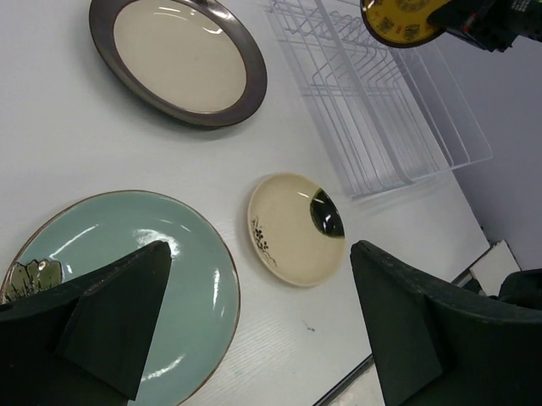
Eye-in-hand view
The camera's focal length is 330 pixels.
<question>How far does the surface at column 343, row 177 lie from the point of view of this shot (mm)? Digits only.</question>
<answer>530</answer>
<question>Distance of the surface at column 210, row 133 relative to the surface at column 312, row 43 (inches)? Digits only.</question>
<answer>13</answer>
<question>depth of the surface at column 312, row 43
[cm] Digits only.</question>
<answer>62</answer>
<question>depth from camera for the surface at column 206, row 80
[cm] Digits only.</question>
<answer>43</answer>
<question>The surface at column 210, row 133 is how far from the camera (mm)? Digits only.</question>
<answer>419</answer>
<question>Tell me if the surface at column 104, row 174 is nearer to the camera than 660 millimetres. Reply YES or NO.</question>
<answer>YES</answer>
